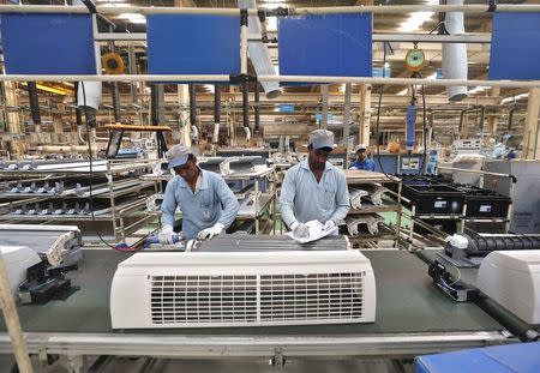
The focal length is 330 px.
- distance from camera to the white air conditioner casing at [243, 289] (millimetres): 1223
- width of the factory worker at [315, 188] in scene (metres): 0.439
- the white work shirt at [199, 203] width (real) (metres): 0.512
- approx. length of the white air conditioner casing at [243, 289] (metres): 0.990
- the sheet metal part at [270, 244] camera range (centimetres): 151.2
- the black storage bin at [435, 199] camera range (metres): 3.231
